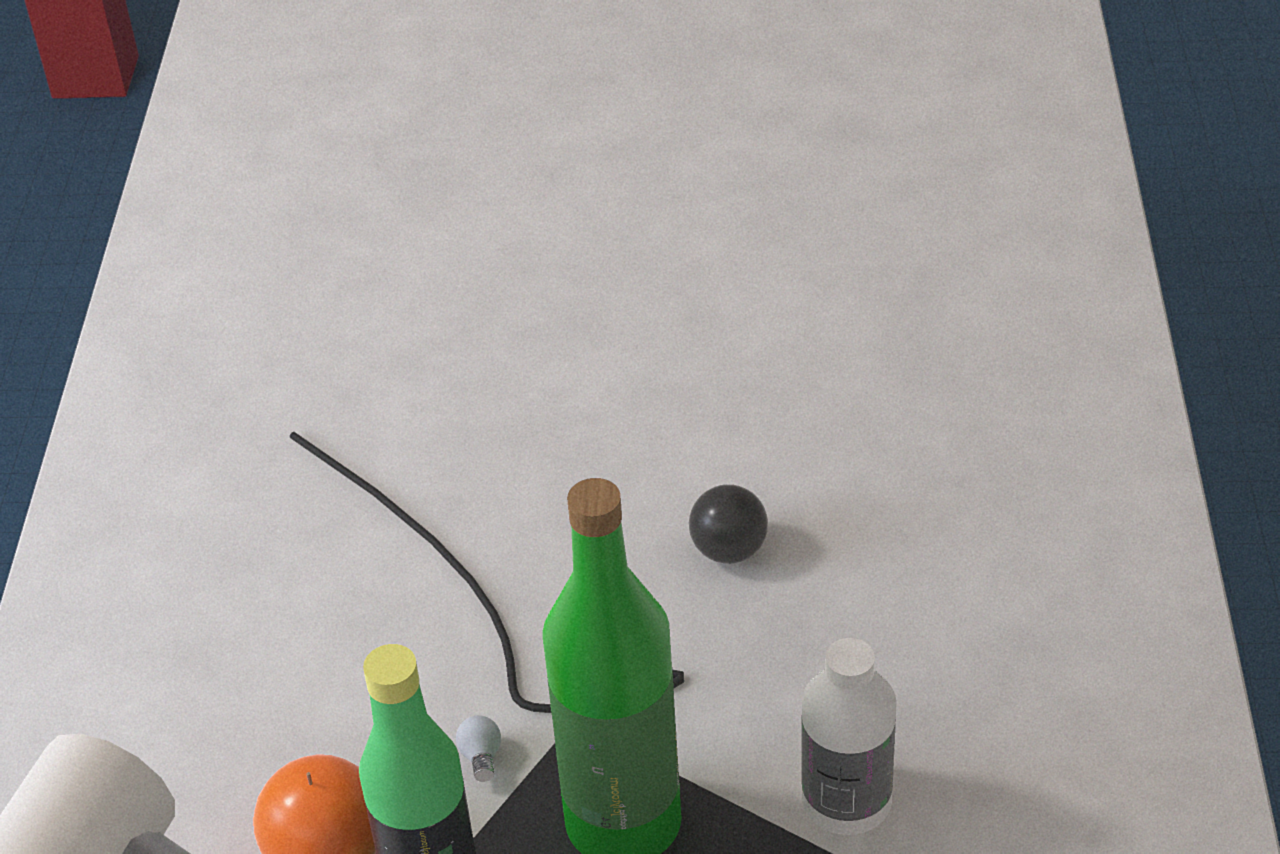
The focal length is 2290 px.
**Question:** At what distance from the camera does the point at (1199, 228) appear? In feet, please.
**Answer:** 9.9

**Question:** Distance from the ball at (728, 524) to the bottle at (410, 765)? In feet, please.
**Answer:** 1.2

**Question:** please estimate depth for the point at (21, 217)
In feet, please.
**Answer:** 10.4

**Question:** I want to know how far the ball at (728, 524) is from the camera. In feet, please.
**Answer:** 5.3

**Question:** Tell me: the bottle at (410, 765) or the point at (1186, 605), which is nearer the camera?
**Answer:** bottle at (410, 765)

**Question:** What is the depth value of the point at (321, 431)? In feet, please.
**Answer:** 5.8

